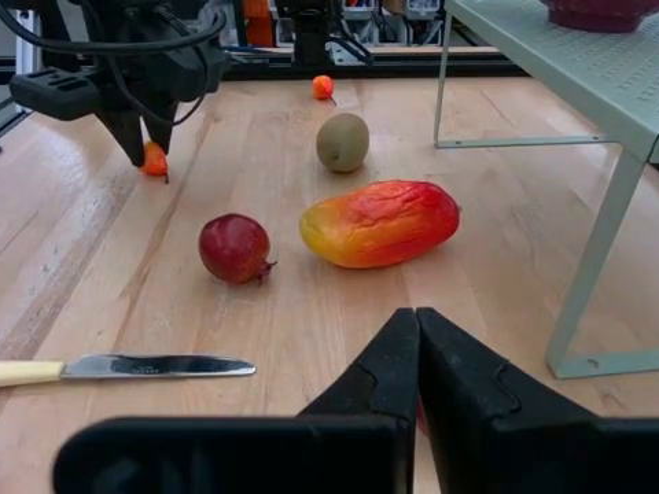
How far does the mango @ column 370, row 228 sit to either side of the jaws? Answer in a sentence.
Lining my fingers up with the mango @ column 370, row 228 takes a sideways move of 1.2 cm to the left.
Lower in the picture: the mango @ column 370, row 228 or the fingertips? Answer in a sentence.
The fingertips are lower in the picture.
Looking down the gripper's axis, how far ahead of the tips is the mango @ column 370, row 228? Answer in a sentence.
In the pointing direction, the distance still to close between the jaws and the mango @ column 370, row 228 is 20.3 cm.
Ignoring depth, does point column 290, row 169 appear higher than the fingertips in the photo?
Yes.
